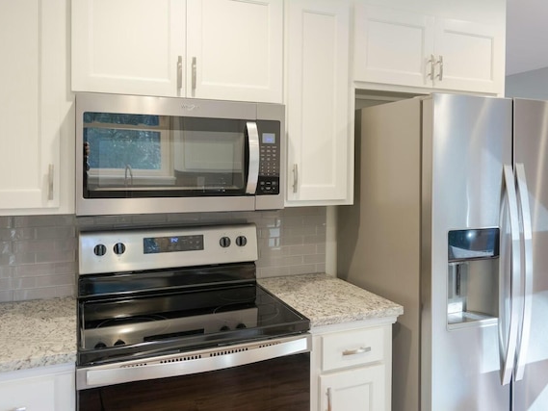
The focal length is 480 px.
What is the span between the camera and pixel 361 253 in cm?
225

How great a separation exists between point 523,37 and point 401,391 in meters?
2.99

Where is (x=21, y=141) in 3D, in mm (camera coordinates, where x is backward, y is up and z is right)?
(-1641, 219, -857)

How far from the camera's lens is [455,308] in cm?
199

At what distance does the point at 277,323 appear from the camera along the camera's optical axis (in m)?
1.66

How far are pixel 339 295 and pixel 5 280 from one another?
4.44 ft

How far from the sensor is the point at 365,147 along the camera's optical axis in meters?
2.19

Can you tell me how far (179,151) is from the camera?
1.79 metres

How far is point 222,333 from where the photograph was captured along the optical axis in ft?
5.18

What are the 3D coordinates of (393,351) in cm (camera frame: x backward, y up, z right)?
(-203, -63, 51)

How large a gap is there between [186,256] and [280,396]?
0.72 m

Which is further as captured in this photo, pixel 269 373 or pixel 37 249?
pixel 37 249

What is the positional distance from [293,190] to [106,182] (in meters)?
0.75

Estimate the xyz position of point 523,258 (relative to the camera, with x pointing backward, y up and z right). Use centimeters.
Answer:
(-188, -21, 100)

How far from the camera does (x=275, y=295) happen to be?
205 cm

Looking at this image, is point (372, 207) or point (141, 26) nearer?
point (141, 26)

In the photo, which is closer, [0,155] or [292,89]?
[0,155]

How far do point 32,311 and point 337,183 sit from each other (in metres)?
1.32

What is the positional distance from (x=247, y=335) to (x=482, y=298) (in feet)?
3.36

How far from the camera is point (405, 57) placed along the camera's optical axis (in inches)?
85.9

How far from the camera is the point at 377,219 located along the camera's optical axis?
6.94ft
